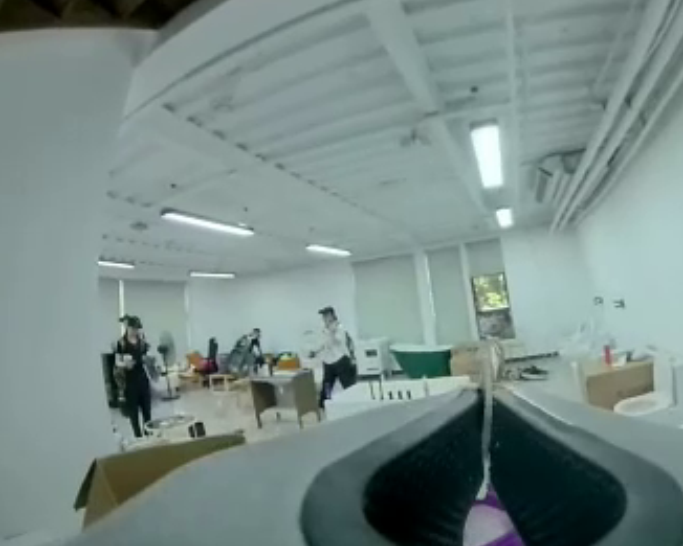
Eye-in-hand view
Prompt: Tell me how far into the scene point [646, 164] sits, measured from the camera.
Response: ~1.663m

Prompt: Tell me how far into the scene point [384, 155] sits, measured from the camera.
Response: ~2.799m

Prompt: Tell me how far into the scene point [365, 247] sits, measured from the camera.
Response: ~5.128m

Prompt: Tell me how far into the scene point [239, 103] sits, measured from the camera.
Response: ~2.075m

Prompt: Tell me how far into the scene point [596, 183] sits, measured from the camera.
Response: ~2.576m

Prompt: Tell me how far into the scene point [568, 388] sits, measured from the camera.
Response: ~3.227m

